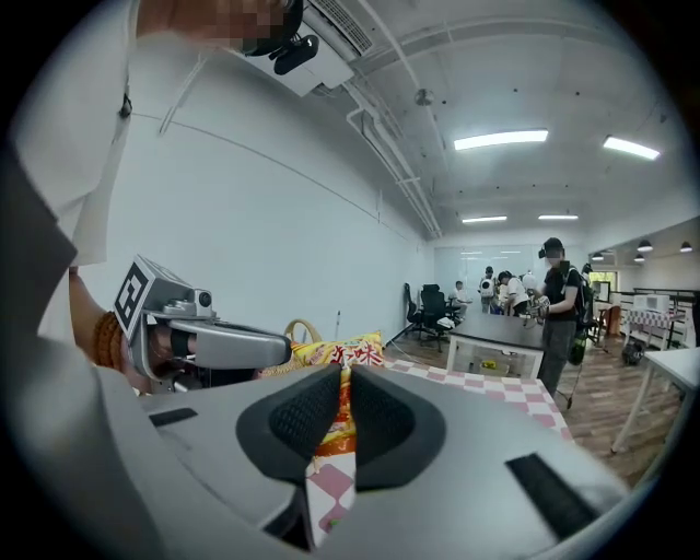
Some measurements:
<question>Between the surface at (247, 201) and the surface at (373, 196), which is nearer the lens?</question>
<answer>the surface at (247, 201)</answer>
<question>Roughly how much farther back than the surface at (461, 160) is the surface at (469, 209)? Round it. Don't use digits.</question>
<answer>one hundred forty-seven centimetres</answer>
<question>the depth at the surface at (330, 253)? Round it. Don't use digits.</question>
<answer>one hundred fifty-nine centimetres</answer>
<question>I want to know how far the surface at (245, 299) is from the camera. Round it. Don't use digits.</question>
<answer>ninety-seven centimetres</answer>
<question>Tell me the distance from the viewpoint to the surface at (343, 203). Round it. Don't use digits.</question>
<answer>one hundred seventy-four centimetres</answer>
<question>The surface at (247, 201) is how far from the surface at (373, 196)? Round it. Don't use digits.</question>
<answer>one hundred eighty-three centimetres</answer>
